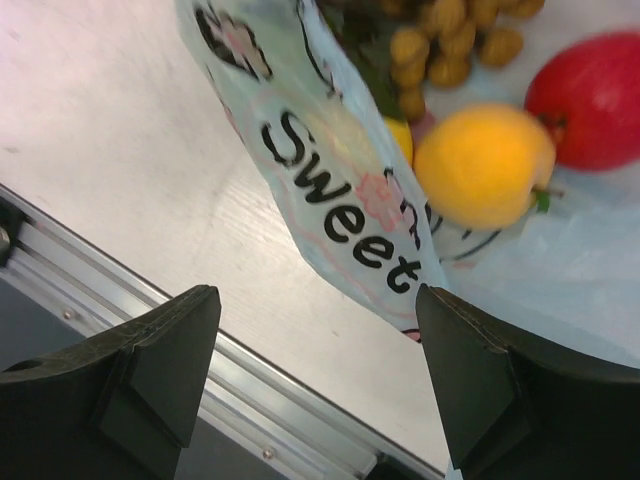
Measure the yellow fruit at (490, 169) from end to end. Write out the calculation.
Real span ≈ 7.4 cm
Opposite edges: (443, 122), (529, 208)
Span in pixels = √((529 − 443)² + (208 − 122)²) = 122 px
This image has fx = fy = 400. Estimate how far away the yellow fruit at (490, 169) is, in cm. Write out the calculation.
Depth = focal length × real span ÷ span in pixels = 400 × 7.4 ÷ 122 = 24.3 cm
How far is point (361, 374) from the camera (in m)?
0.337
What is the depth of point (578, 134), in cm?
22.5
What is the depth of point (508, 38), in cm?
24.5
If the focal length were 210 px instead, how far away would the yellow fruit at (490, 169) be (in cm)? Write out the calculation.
Depth = focal length × real span ÷ span in pixels = 210 × 7.4 ÷ 122 = 12.7 cm
